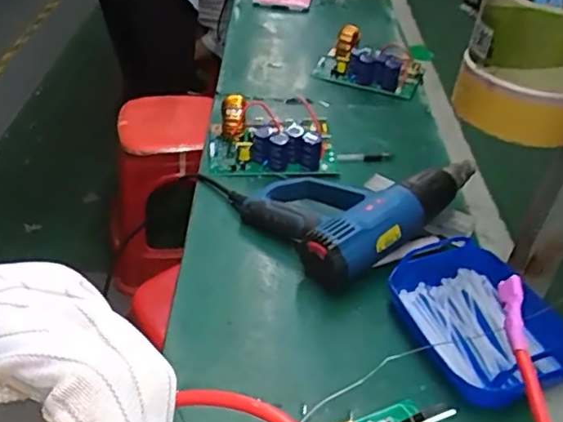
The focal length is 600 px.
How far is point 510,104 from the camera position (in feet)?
1.738

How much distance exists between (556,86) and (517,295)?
15.38 inches

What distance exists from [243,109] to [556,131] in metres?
0.511

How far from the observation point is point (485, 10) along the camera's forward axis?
1.769 feet

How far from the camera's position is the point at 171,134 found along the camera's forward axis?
61.24 inches

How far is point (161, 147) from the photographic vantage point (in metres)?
1.556

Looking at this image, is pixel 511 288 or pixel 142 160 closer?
pixel 511 288

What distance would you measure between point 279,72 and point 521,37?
748 mm

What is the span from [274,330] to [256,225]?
0.180m

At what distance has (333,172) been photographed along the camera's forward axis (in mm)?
940

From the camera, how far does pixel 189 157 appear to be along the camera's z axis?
153.0 centimetres

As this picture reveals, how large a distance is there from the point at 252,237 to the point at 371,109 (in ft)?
1.387

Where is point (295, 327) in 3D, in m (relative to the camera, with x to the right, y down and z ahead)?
(0.015, 0.133, 0.686)

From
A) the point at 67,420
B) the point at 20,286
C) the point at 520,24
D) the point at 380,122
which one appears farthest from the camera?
the point at 380,122

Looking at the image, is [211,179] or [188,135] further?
[188,135]

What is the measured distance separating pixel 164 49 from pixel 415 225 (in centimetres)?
113.3

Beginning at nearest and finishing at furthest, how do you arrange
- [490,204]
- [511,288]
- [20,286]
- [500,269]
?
[20,286] → [511,288] → [500,269] → [490,204]

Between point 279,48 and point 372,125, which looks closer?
point 372,125

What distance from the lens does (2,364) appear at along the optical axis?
141mm

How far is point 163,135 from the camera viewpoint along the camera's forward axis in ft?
5.117

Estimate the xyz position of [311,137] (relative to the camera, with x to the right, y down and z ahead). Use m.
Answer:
(0.045, -0.111, 0.916)

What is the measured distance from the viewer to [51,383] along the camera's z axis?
0.449 feet

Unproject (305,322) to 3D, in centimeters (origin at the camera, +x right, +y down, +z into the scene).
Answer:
(2.7, 12.8, 69.1)
